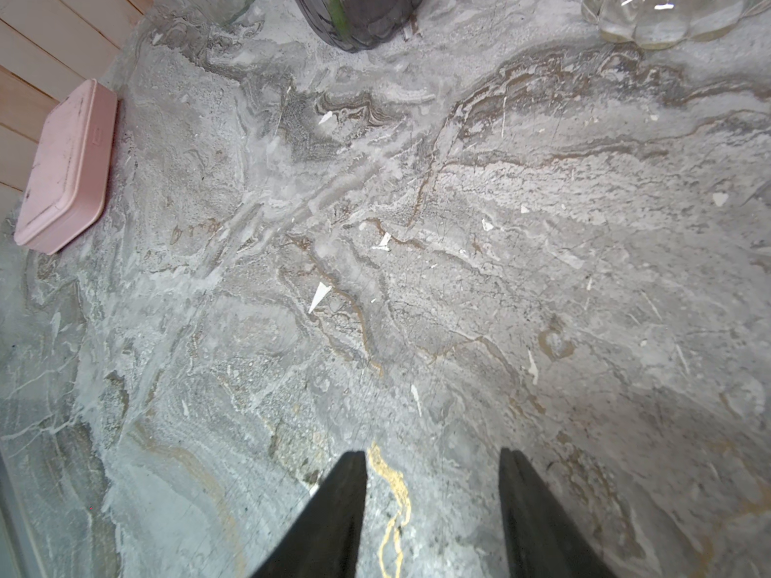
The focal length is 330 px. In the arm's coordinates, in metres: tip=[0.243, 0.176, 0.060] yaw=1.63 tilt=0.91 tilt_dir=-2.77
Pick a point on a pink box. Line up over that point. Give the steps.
Pink box: pixel (63, 201)
Going straight down, the gripper lands at: (481, 454)
Gap right in the picture ≈ -0.393 m
Gap up in the picture ≈ 0.191 m
Picture right, in the arm's axes = (cos(yaw), sin(yaw)) = (cos(1.63), sin(1.63)) = (-0.059, 0.998)
Picture up, in the arm's axes = (-sin(yaw), cos(yaw)) = (-0.998, -0.059)
Move = gap right × picture right + gap up × picture up = -0.393 × (-0.059, 0.998) + 0.191 × (-0.998, -0.059) = (-0.167, -0.403) m
Target = tip + move = (0.243, 0.176) + (-0.167, -0.403) = (0.076, -0.227) m
Distance to move = √((-0.167)² + (-0.403)²) = 0.436 m
Lined up before the move (within 0.02 m)? 0.436 ≥ 0.02, so no
